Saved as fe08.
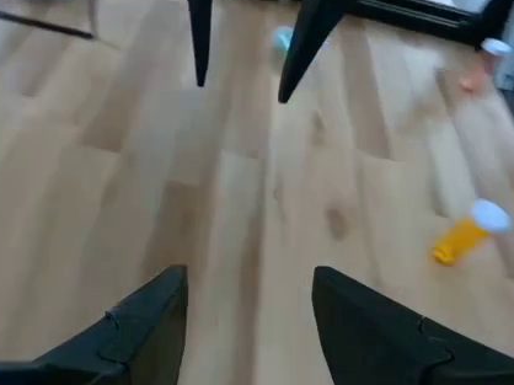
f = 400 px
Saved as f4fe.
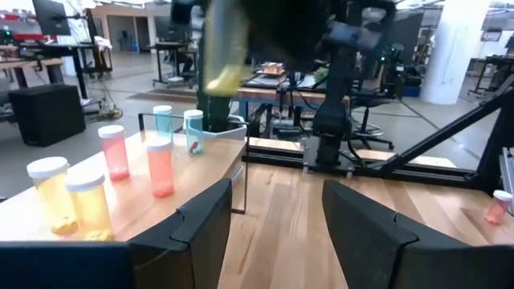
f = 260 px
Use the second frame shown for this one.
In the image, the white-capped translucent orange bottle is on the left.
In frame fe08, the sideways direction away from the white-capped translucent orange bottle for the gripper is left.
